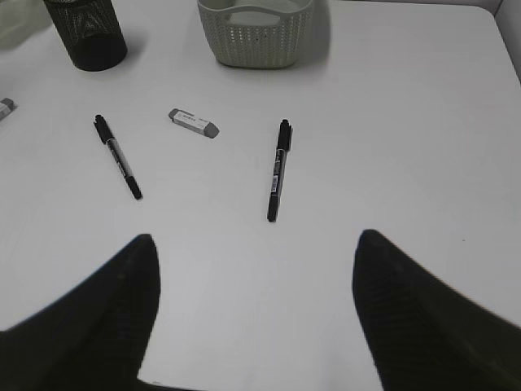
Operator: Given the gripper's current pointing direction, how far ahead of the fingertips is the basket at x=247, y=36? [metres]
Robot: 0.423
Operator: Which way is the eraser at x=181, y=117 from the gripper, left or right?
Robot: left
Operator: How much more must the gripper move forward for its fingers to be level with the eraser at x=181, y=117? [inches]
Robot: 14.5
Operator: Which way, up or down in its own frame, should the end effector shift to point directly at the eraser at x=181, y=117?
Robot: down
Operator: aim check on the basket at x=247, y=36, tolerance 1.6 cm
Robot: No
